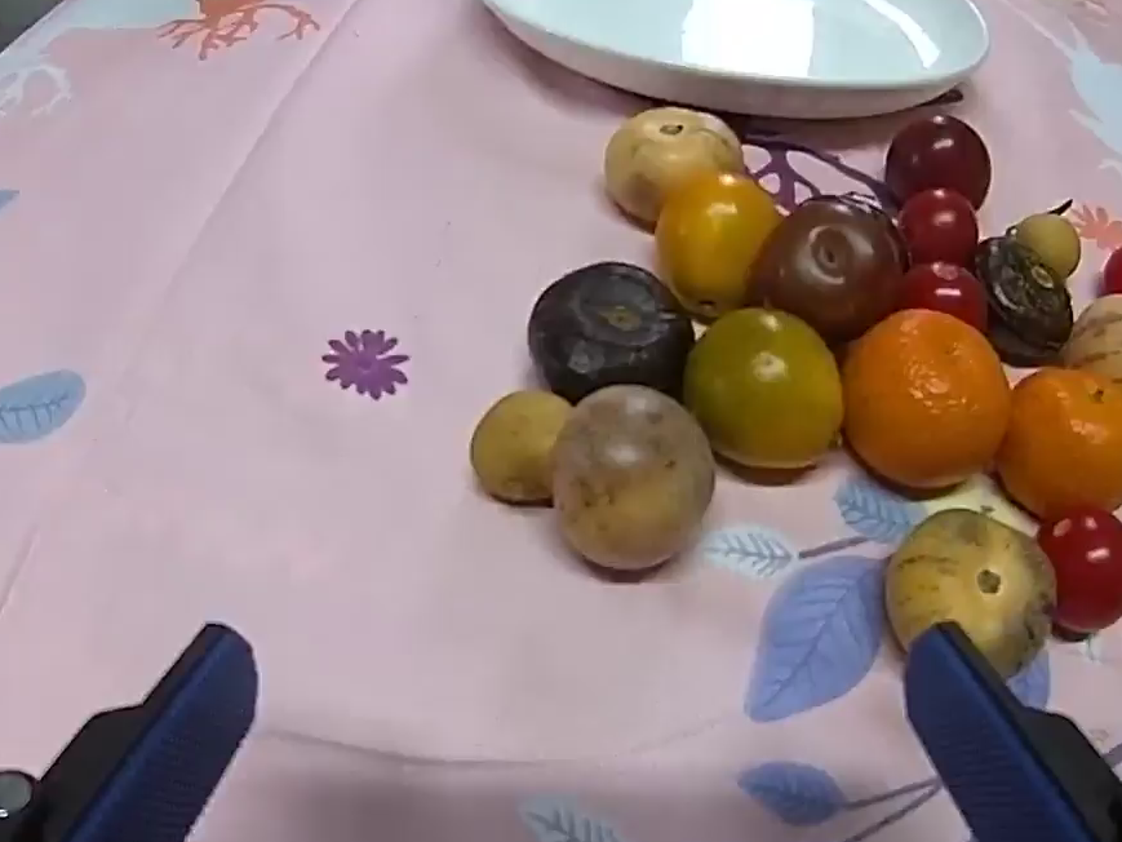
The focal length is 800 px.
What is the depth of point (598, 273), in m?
0.219
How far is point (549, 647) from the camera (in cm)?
17.1
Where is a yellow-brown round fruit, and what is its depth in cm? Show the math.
Location: (515, 434)
Opposite edges: (503, 499), (529, 390)
Apparent size = √((529 − 503)² + (499 − 390)²) = 112 px
Real size ≈ 2.7 cm
Distance = focal length × real size / apparent size = 800 × 2.7 / 112 = 19.3 cm
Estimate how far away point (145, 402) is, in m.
0.209
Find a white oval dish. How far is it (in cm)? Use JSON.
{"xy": [731, 8], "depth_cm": 36.9}
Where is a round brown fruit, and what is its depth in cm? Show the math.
Location: (630, 451)
Opposite edges: (633, 386), (633, 571)
Apparent size = 571 − 386 = 185 px
Real size ≈ 4.0 cm
Distance = focal length × real size / apparent size = 800 × 4.0 / 185 = 17.3 cm
